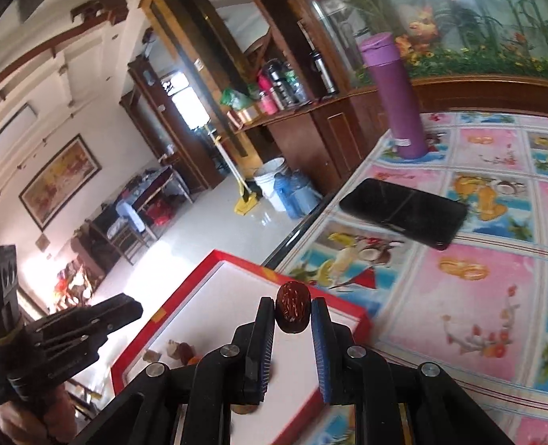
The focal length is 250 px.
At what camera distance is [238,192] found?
2973 mm

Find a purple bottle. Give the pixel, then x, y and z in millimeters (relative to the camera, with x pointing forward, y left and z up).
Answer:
(395, 99), at (321, -189, 202)

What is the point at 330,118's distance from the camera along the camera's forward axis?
1317mm

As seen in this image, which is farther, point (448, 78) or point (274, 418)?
point (448, 78)

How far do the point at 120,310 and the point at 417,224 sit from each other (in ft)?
1.016

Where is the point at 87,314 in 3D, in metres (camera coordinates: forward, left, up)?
(0.163, 0.173, -0.078)

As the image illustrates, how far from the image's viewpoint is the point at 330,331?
83mm

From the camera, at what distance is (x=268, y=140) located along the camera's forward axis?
6.928ft

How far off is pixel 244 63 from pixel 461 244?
7.293ft

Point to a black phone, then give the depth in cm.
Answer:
(403, 212), 26.5 cm

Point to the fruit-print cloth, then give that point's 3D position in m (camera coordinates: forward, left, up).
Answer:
(491, 294), at (0.144, -0.190, -0.059)

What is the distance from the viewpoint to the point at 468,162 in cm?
28.7

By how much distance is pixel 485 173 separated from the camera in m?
0.249

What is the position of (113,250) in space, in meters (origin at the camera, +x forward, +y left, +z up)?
(3.626, 2.831, -0.428)

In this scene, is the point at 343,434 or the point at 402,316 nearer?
the point at 343,434

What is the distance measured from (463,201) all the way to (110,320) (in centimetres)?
39.5

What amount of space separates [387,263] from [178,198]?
166.59 inches

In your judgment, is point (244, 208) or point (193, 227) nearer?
point (244, 208)

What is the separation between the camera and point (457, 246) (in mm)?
202

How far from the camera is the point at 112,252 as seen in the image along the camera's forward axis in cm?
361.7
